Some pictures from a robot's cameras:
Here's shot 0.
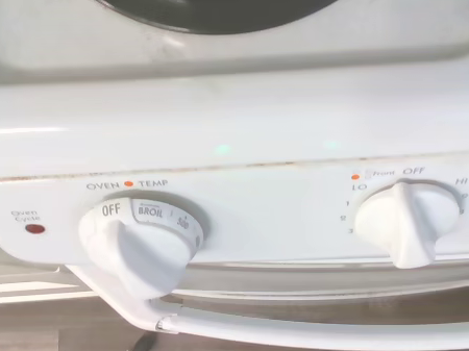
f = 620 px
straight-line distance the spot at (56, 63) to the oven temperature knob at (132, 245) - 8.7 cm
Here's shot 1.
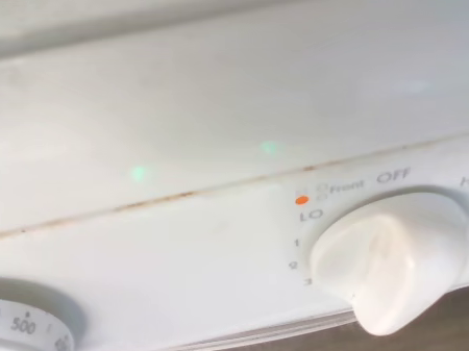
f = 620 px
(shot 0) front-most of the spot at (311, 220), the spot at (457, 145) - The spot at (457, 145)
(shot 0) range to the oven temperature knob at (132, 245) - 28.7 cm
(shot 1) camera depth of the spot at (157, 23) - 15.6 cm
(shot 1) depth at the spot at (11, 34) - 15.6 cm
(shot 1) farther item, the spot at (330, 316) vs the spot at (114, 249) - The spot at (330, 316)
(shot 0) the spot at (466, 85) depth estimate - 25.8 cm
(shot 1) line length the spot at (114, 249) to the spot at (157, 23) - 6.2 cm
